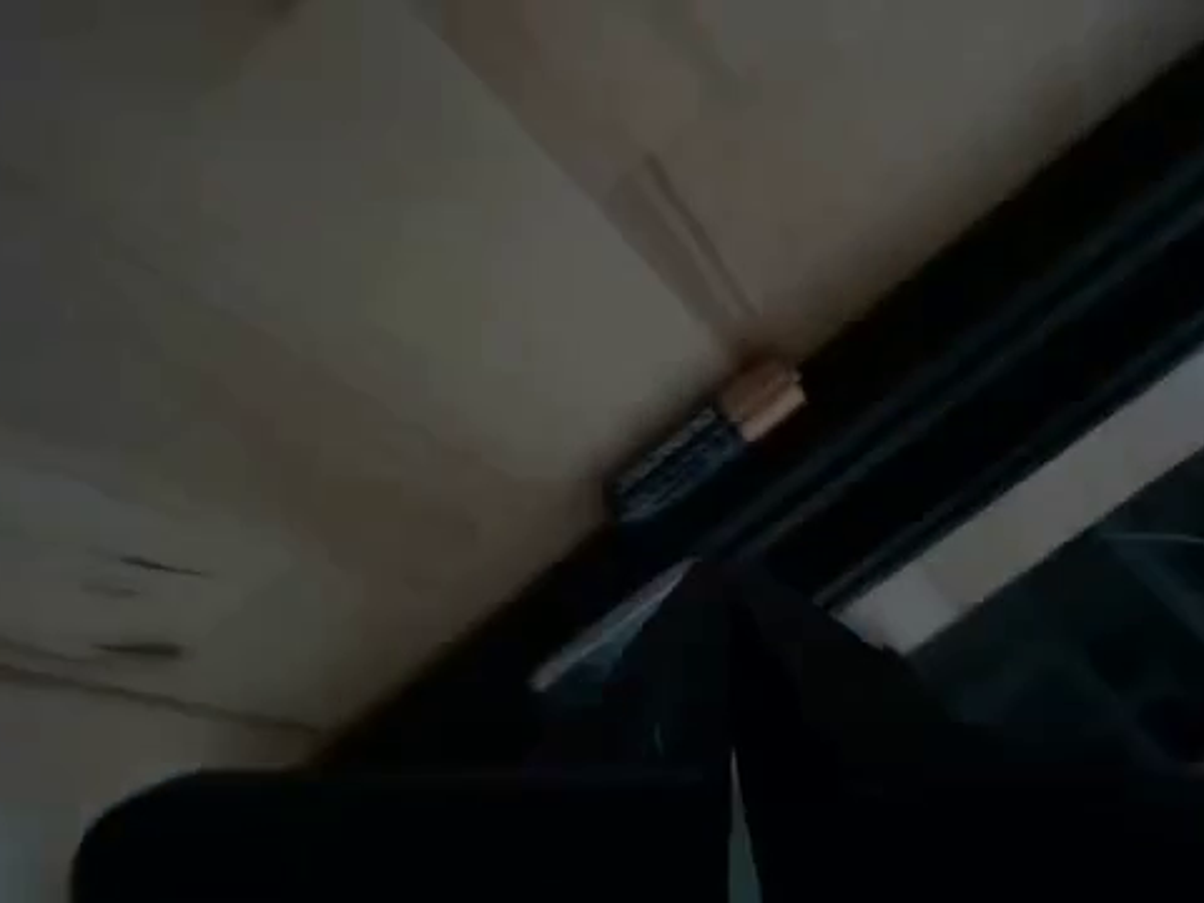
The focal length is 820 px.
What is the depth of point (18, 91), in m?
0.096
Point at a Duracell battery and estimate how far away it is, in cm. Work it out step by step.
Pixel: (756, 402)
Edge pixels: (615, 517), (793, 371)
Span in the image = sqrt((793 - 615)**2 + (517 - 371)**2) = 230 px
Real span ~ 5.0 cm
Depth = focal length * real span / span in the image = 820 * 5.0 / 230 = 17.8 cm
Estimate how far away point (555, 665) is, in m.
0.191
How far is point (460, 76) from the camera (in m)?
0.114
